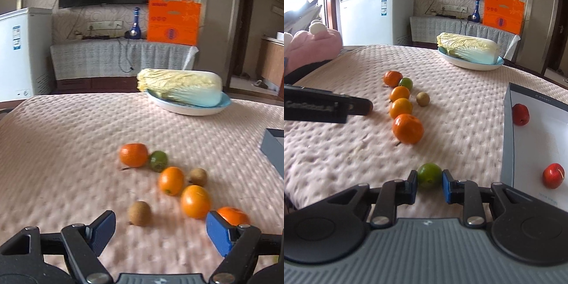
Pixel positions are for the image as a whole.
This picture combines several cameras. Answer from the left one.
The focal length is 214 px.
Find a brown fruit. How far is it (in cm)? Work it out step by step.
Position in the image: (139, 213)
Opposite edges: (139, 200), (139, 226)
Apparent size = 226 − 200 = 26 px
True size ≈ 2.6 cm
Depth = focal length × true size ÷ apparent size = 214 × 2.6 ÷ 26 = 21.4 cm
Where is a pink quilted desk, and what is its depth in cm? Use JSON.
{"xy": [48, 157], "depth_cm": 28.8}
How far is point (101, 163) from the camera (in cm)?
29.2
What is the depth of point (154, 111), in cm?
44.6
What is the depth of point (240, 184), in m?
0.276
